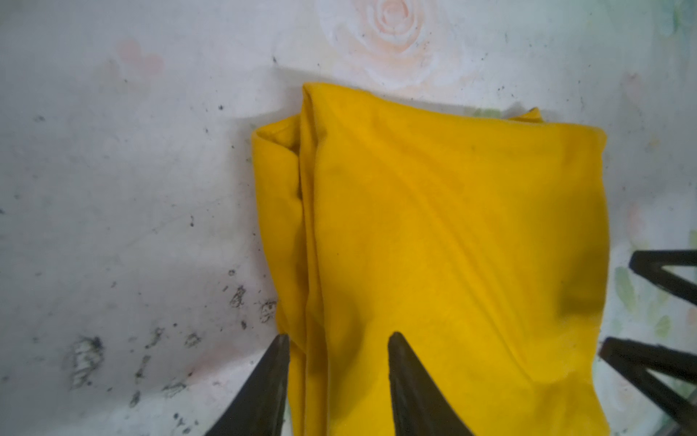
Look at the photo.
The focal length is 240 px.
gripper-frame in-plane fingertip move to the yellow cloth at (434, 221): 0.052 metres to the right and 0.024 metres up
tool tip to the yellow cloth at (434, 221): 0.077 metres
